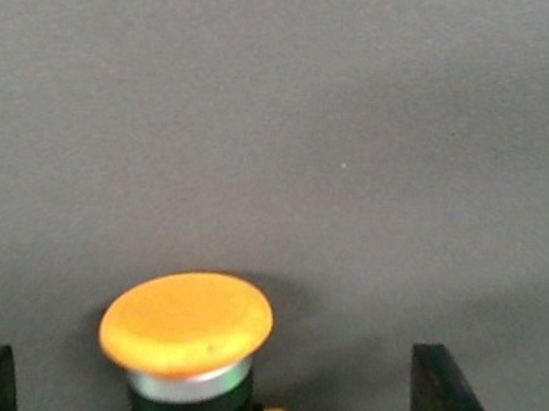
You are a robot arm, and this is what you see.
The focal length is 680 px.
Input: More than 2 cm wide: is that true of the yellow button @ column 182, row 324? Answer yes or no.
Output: yes
